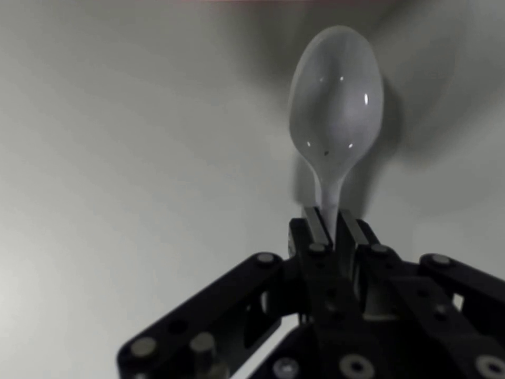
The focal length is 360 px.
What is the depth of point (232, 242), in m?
0.19
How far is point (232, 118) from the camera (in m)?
0.17
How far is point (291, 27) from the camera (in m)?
0.16
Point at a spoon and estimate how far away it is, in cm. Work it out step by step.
Pixel: (337, 100)
Endpoints: (336, 26), (336, 212)
Size in the image = 212 − 26 = 186 px
Real size ≈ 7.8 cm
Depth = focal length × real size ÷ size in the image = 360 × 7.8 ÷ 186 = 15.1 cm
